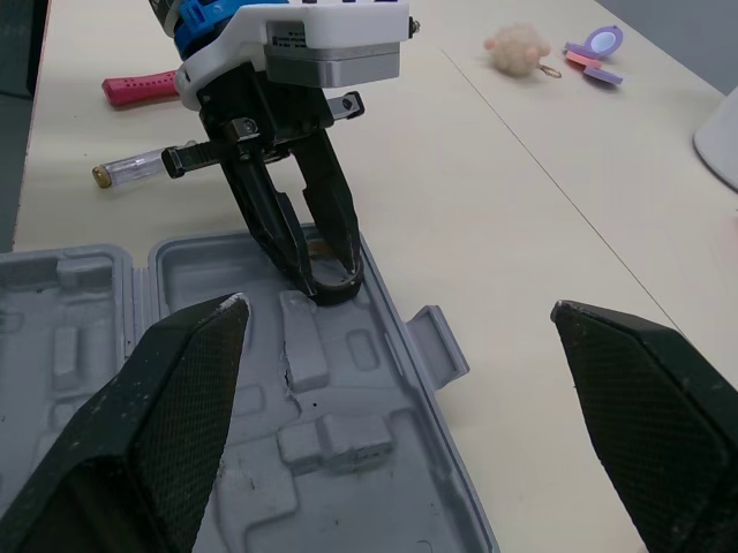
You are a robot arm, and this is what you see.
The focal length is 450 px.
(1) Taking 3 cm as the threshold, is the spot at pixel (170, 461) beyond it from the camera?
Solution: yes
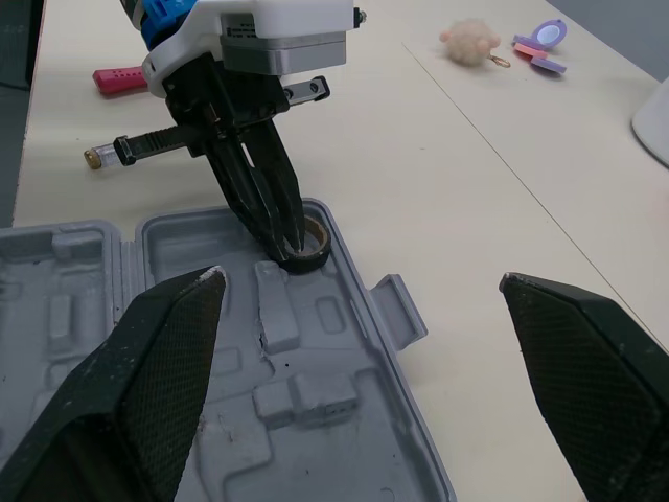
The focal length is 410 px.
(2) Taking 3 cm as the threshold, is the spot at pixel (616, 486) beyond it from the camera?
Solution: yes
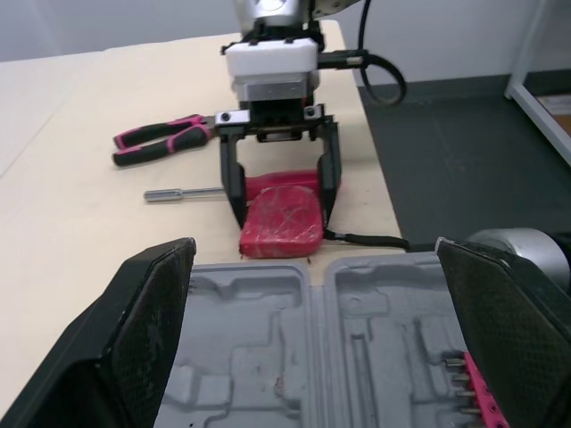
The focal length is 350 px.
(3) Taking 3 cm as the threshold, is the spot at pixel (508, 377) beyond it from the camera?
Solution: yes
